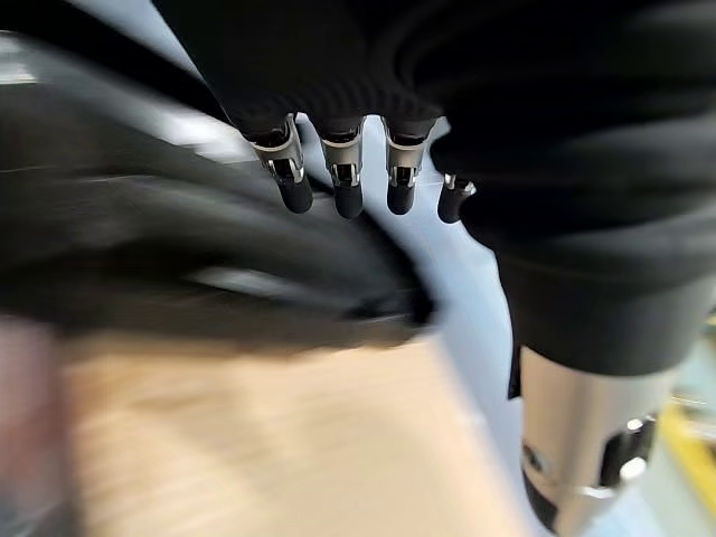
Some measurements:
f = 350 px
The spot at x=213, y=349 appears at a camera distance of 16.4 cm.
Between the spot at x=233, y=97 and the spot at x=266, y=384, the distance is 13.2 cm.
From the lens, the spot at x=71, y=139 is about 15.0 cm away.
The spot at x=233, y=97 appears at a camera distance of 8.1 cm.
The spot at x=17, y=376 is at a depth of 11.8 cm.
